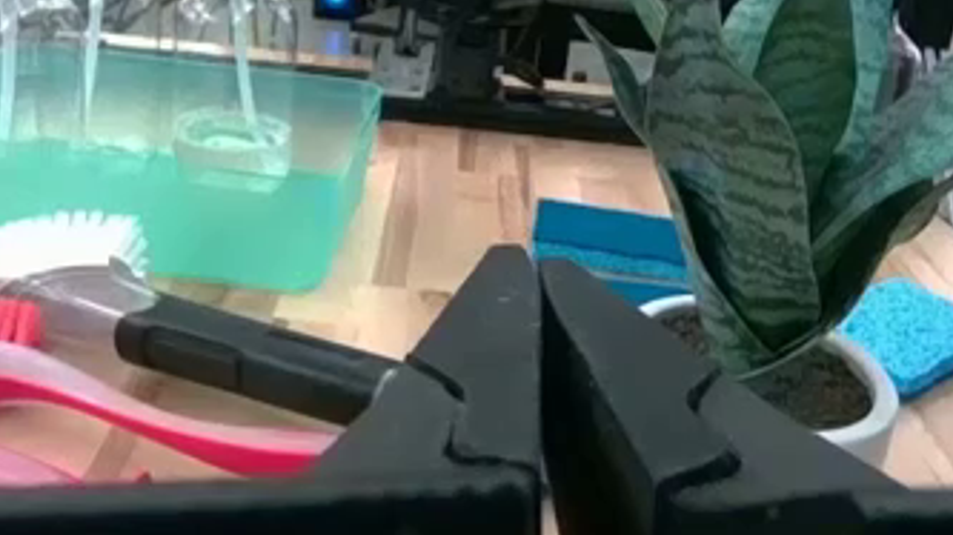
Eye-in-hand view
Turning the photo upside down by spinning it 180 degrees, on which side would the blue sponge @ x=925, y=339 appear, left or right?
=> left
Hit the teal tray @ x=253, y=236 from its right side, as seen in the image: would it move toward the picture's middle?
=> no
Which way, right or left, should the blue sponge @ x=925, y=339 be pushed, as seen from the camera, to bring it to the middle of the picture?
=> left
